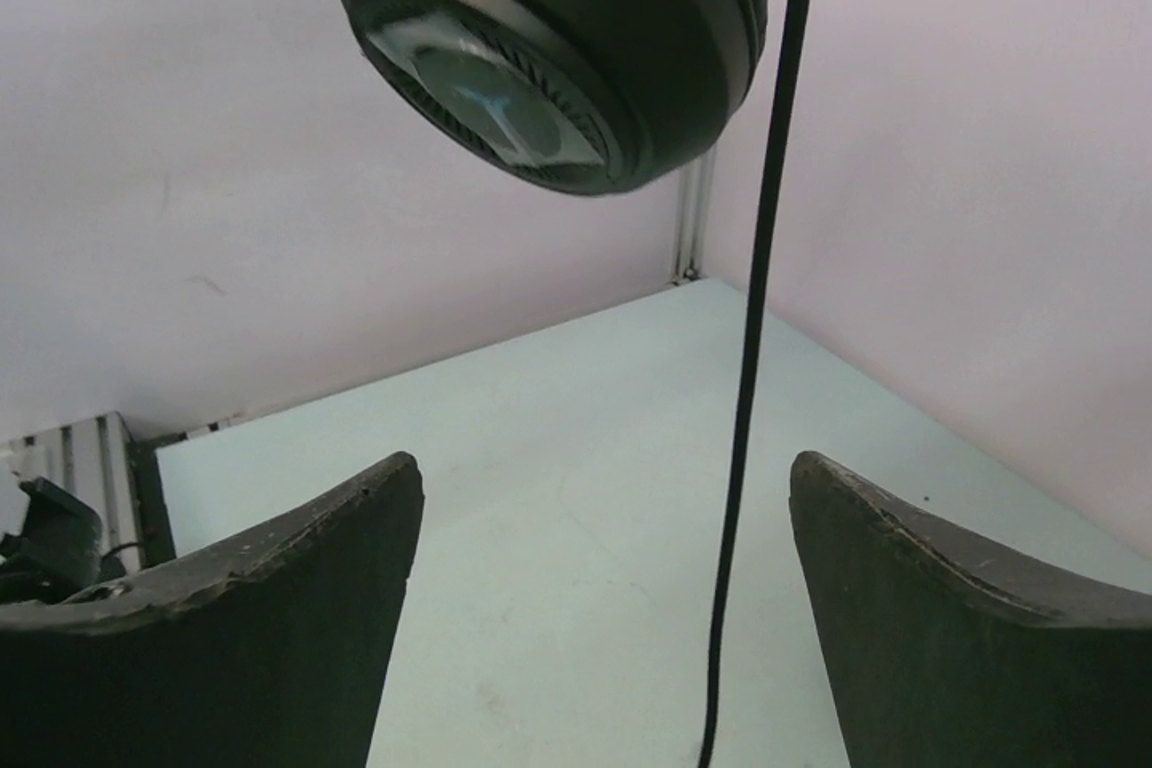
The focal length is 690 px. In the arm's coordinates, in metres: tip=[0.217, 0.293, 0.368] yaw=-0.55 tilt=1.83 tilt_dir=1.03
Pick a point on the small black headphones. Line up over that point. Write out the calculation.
Small black headphones: at (583, 88)
Going straight down, the gripper lands: below the image
Gap right in the image ~ -0.006 m
Gap up in the image ~ 0.030 m
Image right, in the arm's axes = (cos(yaw), sin(yaw)) = (cos(-0.55), sin(-0.55)) = (0.853, -0.523)
Image up, in the arm's axes = (-sin(yaw), cos(yaw)) = (0.523, 0.853)
Move = gap right * image right + gap up * image up = -0.006 * (0.853, -0.523) + 0.030 * (0.523, 0.853) = (0.011, 0.029) m
Target = tip + move = (0.217, 0.293) + (0.011, 0.029) = (0.228, 0.322) m
Length of the move = sqrt(0.011**2 + 0.029**2) = 0.031 m
Lined up before moving (within 0.02 m)? 0.031 >= 0.02, so no
